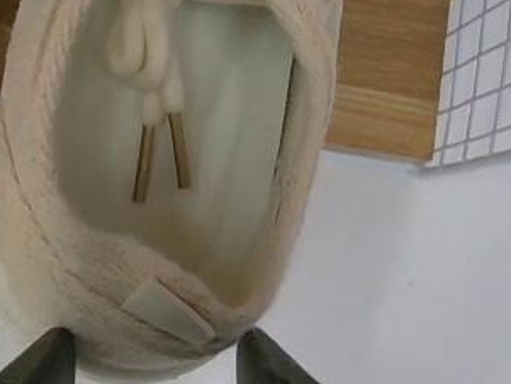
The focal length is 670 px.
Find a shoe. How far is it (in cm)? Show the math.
Position in the image: (162, 114)
Opposite edges: (7, 63), (326, 120)
Span in pixels = √((326 - 7)² + (120 - 63)²) = 324 px
Actual span ≈ 6.3 cm
Distance from the camera = focal length · actual span / span in pixels = 670 · 6.3 / 324 = 13.0 cm
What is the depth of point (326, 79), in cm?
13.1
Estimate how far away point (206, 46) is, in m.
0.137
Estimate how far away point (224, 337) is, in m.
0.121
